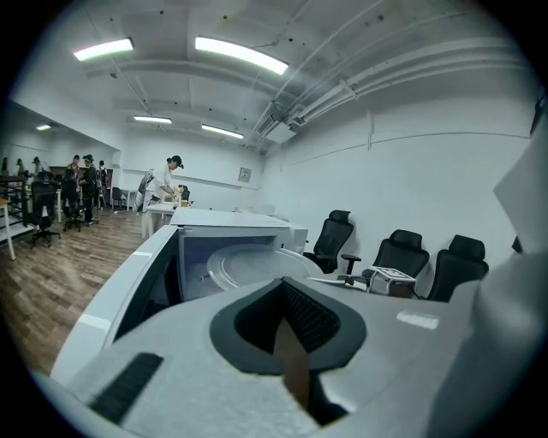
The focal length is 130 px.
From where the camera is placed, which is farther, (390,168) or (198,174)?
(198,174)

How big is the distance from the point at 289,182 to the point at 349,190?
171.2 cm

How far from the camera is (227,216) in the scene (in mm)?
445

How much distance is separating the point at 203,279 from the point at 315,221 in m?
2.135

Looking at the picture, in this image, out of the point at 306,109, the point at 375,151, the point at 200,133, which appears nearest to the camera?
the point at 375,151

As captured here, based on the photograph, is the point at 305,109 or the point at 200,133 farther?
the point at 200,133

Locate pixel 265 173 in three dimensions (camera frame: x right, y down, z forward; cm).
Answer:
(-46.7, -169.5, 481.6)

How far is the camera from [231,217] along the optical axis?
449mm

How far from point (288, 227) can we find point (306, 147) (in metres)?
2.877

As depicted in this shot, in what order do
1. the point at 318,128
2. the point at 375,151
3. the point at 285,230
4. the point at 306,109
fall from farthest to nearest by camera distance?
the point at 318,128
the point at 306,109
the point at 375,151
the point at 285,230

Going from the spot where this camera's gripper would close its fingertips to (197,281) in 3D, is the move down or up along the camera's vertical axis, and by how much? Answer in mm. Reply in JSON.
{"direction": "down", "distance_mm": 156}

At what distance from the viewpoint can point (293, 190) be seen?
3030 millimetres

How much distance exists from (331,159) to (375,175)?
887 mm

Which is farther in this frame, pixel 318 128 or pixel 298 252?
pixel 318 128

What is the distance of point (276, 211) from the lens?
11.857 feet

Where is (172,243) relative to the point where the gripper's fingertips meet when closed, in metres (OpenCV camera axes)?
(-0.190, -0.008, 0.078)

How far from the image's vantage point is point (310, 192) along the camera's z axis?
2499mm

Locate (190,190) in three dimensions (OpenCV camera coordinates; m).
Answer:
(-3.124, -0.974, 4.126)

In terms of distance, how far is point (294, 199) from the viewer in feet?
9.606

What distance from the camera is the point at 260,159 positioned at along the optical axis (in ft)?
16.660

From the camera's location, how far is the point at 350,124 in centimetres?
172.0

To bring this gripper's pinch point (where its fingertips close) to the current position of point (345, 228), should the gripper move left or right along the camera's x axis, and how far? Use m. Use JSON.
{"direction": "right", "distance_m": 0.850}

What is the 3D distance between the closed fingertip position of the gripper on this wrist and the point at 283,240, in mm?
347

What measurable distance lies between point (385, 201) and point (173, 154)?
5.743m

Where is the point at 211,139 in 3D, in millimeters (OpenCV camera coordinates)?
(-2386, -2840, 4042)

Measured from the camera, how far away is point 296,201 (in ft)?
9.405

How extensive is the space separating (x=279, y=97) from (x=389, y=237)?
10.725 feet
